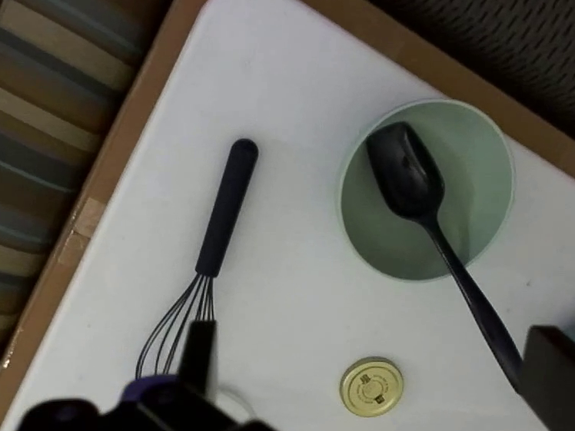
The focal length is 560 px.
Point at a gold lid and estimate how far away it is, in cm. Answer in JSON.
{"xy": [370, 390], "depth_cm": 57.7}
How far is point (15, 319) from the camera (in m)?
0.578
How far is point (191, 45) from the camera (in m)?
0.459
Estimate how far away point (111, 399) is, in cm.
54.9
